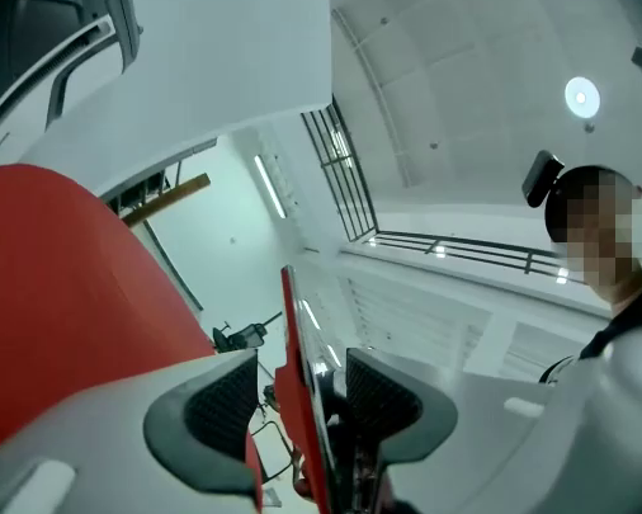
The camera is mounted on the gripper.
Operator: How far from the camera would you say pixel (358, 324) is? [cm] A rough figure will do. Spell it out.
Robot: Three hundred eighty-three centimetres.
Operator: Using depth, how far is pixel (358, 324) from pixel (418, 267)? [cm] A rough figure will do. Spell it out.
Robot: Two hundred nineteen centimetres.
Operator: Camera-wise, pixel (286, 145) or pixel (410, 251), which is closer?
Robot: Pixel (410, 251).
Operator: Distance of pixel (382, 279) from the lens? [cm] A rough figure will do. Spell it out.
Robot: Two hundred thirty-three centimetres.
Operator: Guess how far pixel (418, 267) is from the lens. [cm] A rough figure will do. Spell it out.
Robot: Two hundred eight centimetres.
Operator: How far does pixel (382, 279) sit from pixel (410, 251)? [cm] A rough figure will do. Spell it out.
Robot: Forty-eight centimetres.
